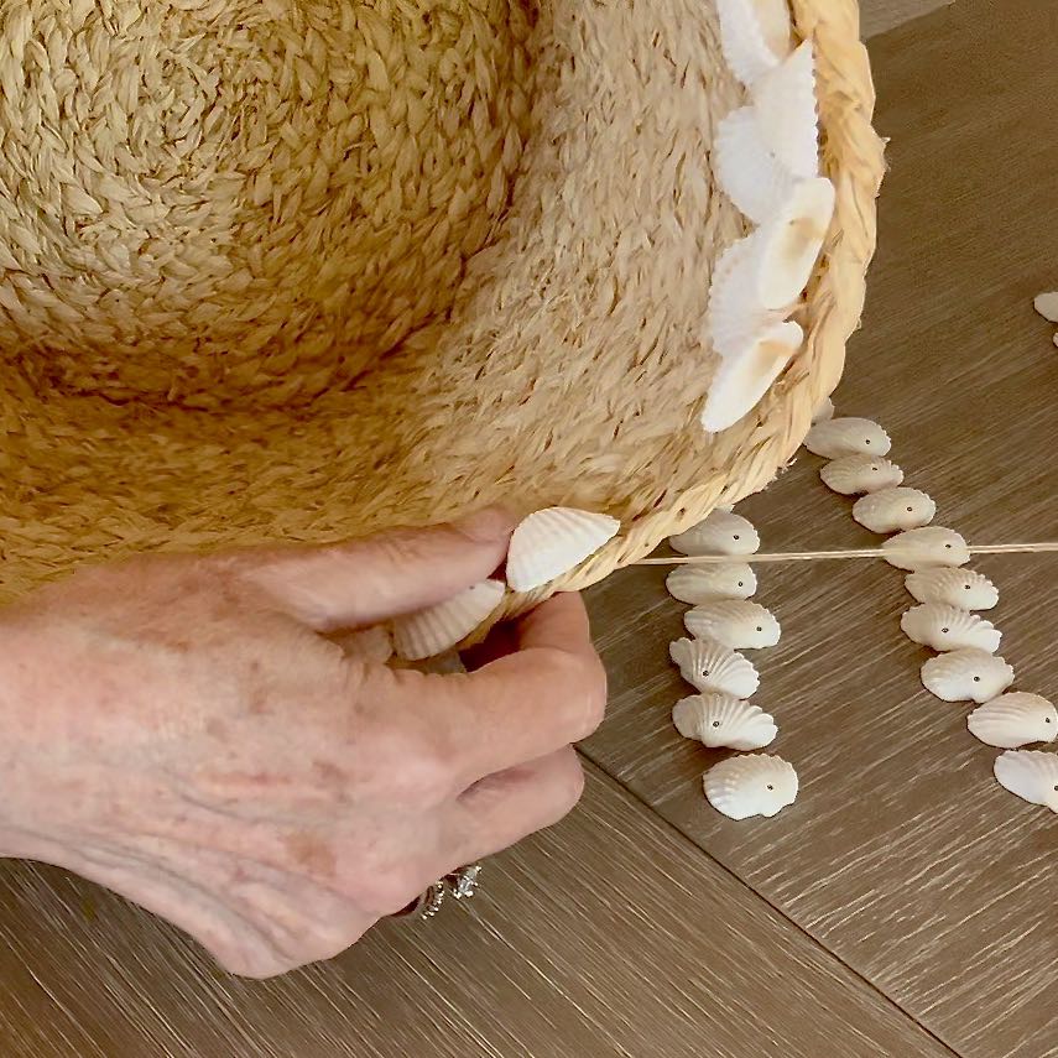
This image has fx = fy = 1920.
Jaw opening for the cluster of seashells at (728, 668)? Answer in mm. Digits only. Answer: 30
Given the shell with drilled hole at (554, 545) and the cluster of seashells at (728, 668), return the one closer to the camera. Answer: shell with drilled hole
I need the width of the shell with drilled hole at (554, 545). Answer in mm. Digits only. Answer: 16
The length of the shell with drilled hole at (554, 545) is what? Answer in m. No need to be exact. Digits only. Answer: 0.03
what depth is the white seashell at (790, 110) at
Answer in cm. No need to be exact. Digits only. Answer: 45
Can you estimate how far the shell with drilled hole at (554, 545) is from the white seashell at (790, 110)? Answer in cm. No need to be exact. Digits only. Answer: 12
